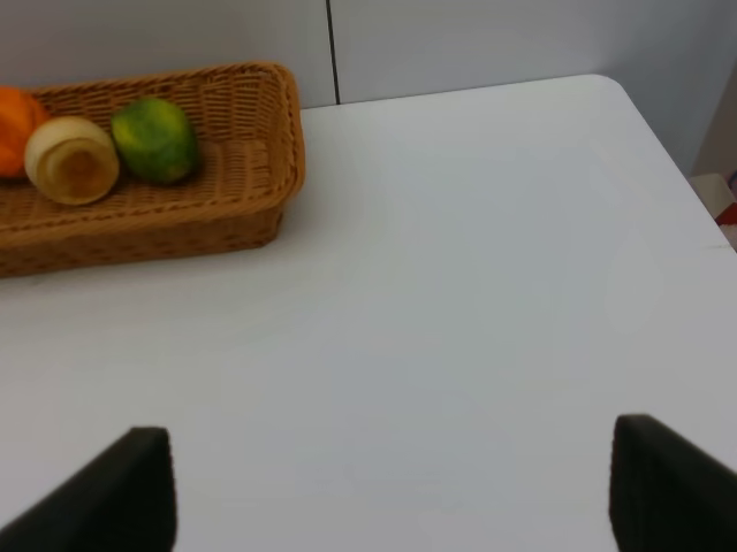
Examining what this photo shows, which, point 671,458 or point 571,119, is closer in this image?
point 671,458

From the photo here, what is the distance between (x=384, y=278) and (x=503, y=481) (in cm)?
17.5

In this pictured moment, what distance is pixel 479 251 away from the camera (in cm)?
51.9

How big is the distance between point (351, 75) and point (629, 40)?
0.845ft

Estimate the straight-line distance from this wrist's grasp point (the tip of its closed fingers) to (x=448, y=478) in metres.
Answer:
0.290

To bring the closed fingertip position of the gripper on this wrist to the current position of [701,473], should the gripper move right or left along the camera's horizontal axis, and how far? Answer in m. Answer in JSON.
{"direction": "right", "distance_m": 0.040}

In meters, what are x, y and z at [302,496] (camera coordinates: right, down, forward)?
(-0.036, 0.121, 0.396)

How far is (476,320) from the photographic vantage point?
47.4 cm

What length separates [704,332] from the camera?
45.1 centimetres

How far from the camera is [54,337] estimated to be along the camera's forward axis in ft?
1.621

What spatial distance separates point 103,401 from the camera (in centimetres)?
45.2

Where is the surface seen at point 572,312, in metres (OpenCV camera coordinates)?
(0.140, 0.020, 0.472)

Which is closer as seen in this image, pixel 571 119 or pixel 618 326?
pixel 618 326

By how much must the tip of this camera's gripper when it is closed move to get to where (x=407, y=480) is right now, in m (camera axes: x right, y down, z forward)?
(0.019, 0.082, 0.277)

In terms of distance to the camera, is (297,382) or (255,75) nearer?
(297,382)

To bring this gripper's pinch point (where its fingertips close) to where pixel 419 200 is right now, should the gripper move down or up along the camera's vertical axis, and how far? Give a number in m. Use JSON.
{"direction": "up", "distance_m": 0.098}

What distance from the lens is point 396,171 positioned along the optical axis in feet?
1.951

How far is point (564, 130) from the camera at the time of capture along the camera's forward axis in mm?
617

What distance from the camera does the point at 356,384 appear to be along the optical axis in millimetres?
445

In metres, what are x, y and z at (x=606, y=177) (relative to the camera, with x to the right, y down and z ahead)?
(0.195, -0.085, 0.568)

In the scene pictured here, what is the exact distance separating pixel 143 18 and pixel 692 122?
543 mm

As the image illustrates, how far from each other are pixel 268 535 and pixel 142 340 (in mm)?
175

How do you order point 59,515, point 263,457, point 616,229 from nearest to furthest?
point 59,515 < point 263,457 < point 616,229

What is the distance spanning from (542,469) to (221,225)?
0.893 feet

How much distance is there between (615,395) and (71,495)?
1.259 ft

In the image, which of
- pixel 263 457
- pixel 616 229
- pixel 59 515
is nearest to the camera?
pixel 59 515

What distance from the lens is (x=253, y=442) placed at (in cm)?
42.2
